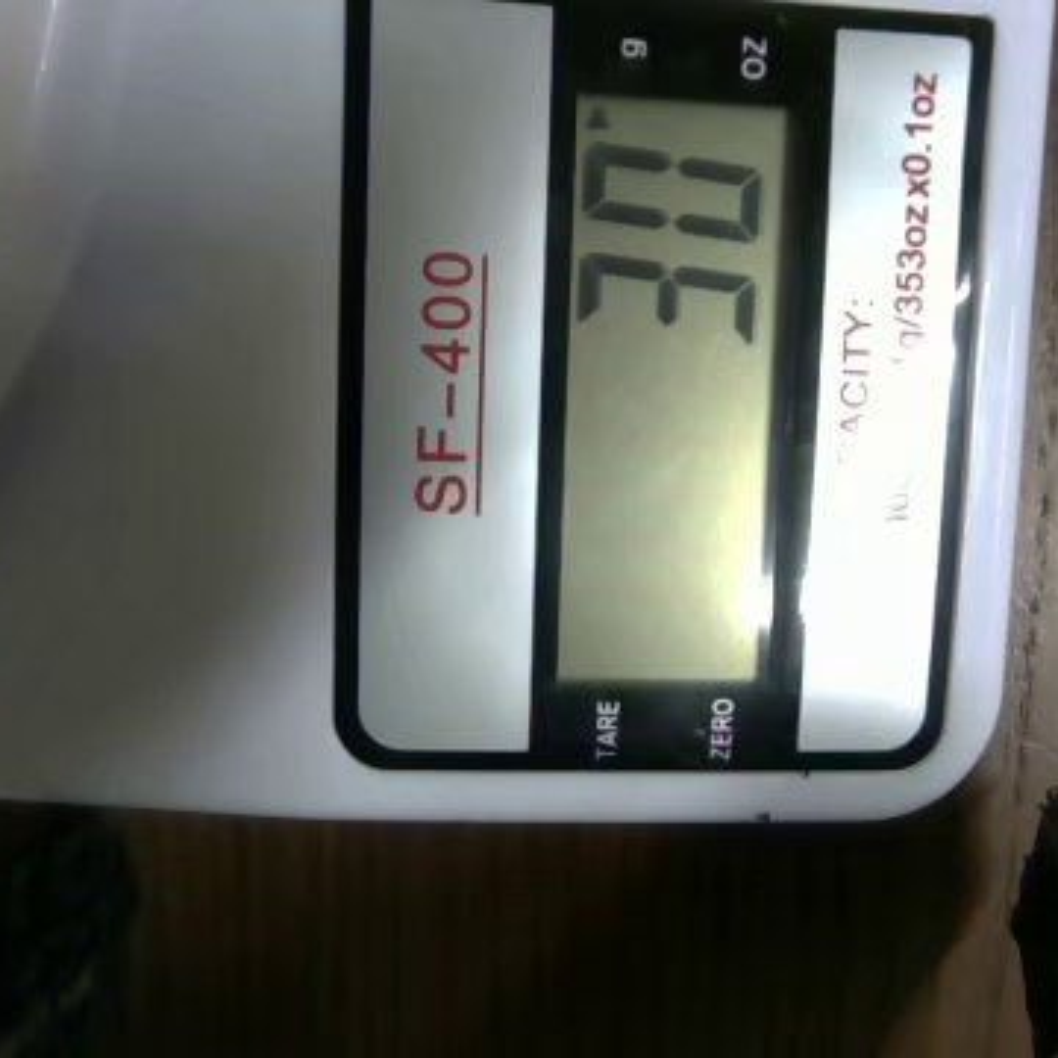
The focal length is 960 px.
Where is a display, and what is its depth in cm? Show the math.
Pixel: (665, 598)
Opposite edges: (663, 680), (683, 105)
Apparent size = sqrt((683 - 663)**2 + (680 - 105)**2) = 575 px
Real size ~ 5.2 cm
Depth = focal length * real size / apparent size = 960 * 5.2 / 575 = 8.7 cm
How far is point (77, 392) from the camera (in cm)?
8.3
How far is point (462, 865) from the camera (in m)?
0.107
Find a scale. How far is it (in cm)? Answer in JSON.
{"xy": [474, 509], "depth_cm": 8.6}
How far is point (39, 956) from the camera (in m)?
0.085
